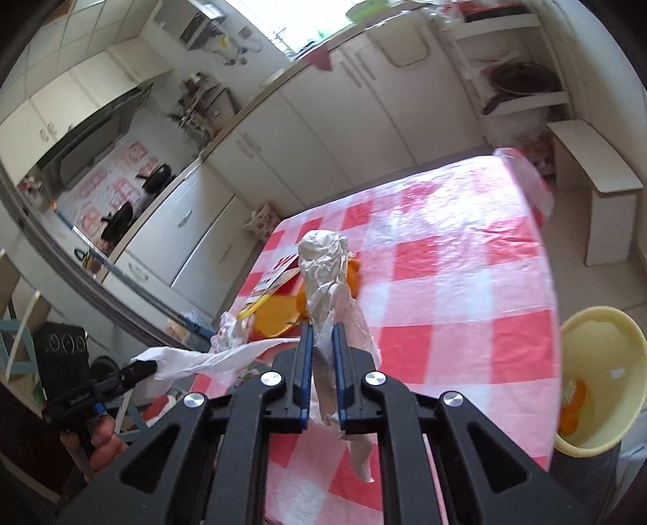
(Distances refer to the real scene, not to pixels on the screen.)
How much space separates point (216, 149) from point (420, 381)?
1.56m

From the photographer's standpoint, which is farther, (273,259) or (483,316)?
(273,259)

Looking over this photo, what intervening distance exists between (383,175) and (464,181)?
95.0cm

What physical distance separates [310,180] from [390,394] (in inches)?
54.28

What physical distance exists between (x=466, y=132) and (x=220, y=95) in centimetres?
167.6

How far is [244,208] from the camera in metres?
1.59

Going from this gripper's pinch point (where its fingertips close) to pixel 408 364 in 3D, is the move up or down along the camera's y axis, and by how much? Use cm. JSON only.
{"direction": "down", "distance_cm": 4.7}

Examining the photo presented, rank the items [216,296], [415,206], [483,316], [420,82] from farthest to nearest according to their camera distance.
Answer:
[216,296]
[420,82]
[415,206]
[483,316]

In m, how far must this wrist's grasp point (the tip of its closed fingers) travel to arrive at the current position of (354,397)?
0.06

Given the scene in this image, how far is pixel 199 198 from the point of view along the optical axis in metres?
1.34

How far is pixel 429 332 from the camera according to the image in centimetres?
20.9

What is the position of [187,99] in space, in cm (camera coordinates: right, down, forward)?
(-108.8, -136.8, 141.3)

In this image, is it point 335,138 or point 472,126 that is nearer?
point 472,126

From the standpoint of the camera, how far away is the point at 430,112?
817 mm

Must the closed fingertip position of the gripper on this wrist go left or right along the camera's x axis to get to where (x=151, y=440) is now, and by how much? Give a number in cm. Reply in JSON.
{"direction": "left", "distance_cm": 5.0}

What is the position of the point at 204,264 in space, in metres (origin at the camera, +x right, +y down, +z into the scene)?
(-0.685, -0.037, 1.318)

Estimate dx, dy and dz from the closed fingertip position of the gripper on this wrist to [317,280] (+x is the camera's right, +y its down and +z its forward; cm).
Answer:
(-0.4, -3.1, 0.4)

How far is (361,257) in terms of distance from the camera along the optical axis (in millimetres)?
333

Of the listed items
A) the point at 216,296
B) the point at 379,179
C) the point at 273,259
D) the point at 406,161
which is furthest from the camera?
the point at 216,296

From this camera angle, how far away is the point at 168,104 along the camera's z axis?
4.815 feet

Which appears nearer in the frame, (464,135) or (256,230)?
(464,135)

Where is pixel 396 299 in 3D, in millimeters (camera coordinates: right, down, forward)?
(78, 31, 256)

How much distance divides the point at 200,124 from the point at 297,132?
1042mm

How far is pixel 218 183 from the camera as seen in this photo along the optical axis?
146.5 cm

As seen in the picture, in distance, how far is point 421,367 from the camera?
193mm

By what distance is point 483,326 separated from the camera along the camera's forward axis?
0.578 ft

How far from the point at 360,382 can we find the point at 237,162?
1533 mm
